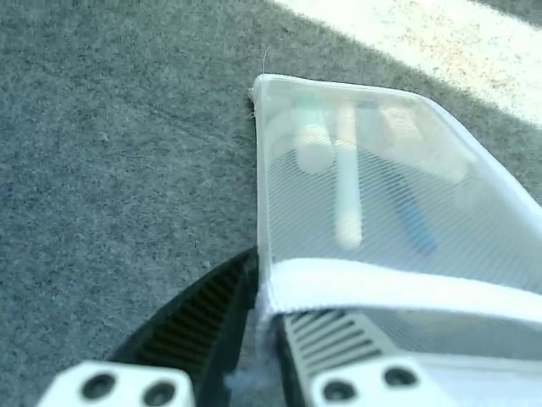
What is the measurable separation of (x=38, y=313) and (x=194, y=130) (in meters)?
0.17

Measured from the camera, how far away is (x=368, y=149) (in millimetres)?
262

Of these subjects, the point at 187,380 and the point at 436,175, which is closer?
the point at 187,380

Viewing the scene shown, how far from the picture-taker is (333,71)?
281 millimetres

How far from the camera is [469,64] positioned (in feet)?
0.93

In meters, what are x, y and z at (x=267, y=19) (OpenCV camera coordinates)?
(-0.002, -0.136, 0.283)

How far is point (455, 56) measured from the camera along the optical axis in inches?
11.13

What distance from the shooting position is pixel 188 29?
11.12 inches

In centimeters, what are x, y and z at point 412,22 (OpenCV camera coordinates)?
(10.5, -13.4, 28.4)

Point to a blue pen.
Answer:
[411, 216]

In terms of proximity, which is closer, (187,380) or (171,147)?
(187,380)

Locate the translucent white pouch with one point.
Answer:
(373,213)

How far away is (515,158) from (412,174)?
0.09 m

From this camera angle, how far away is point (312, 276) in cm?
11.3

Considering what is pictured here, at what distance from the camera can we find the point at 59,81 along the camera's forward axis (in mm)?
280

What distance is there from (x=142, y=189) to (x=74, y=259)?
69 mm

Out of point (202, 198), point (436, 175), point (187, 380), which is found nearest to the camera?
point (187, 380)

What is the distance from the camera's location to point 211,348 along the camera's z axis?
8.9 cm

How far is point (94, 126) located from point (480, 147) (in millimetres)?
279
